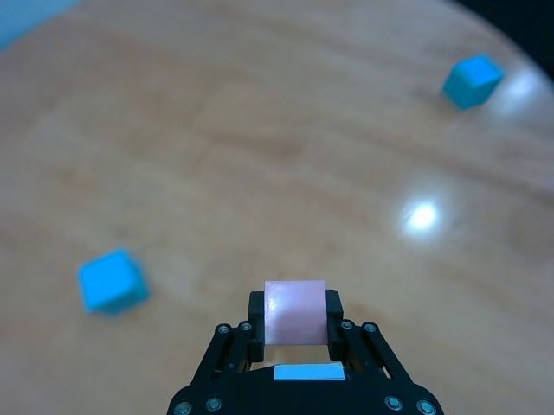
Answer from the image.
The distance from the pink block seen at (294, 312) to the point at (527, 386) is 0.163 meters.
The distance from the point at (529, 267) to the point at (117, 102) is 0.376 meters.
The distance from the point at (483, 217) to the point at (492, 39) is 0.217 meters.
The distance from the point at (488, 382) to the point at (69, 136) is 0.380 meters.
